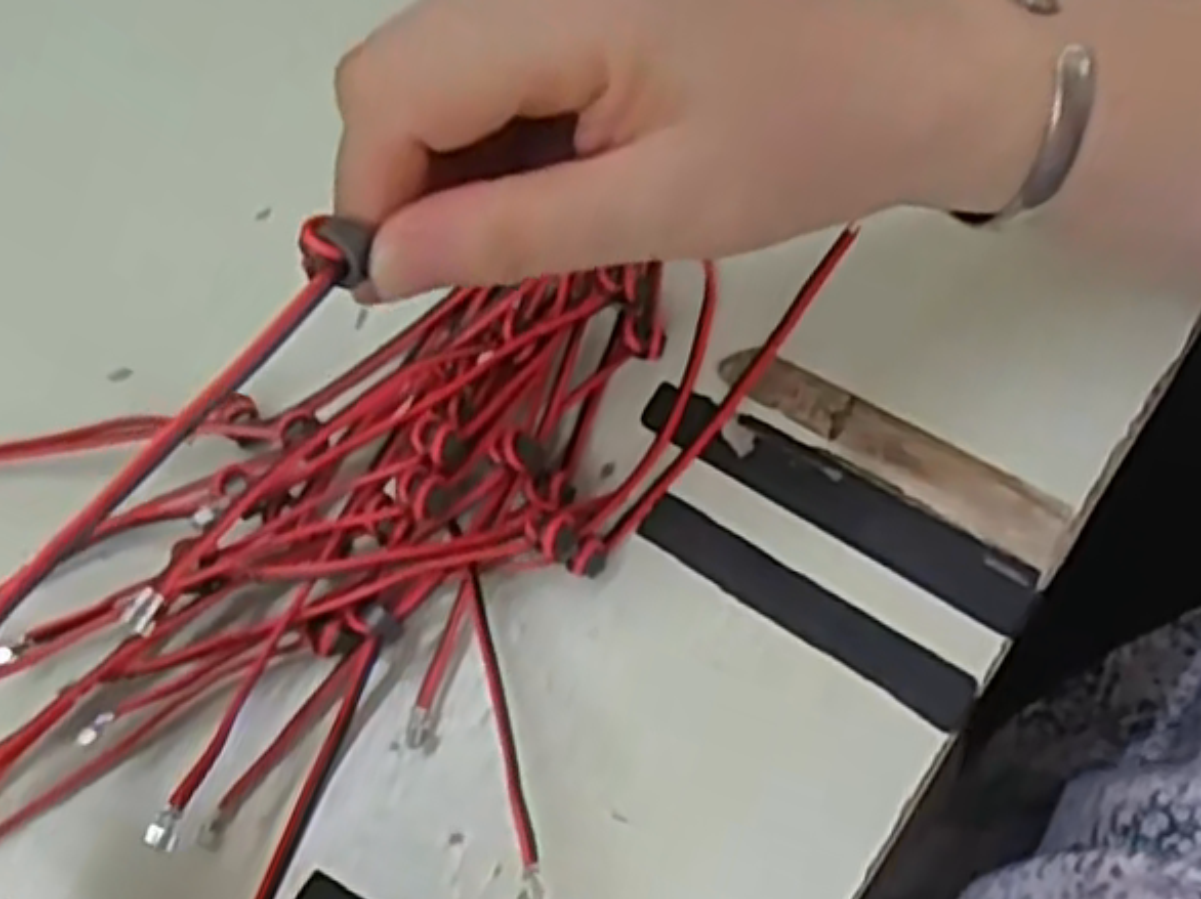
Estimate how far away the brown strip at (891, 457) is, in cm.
34.9
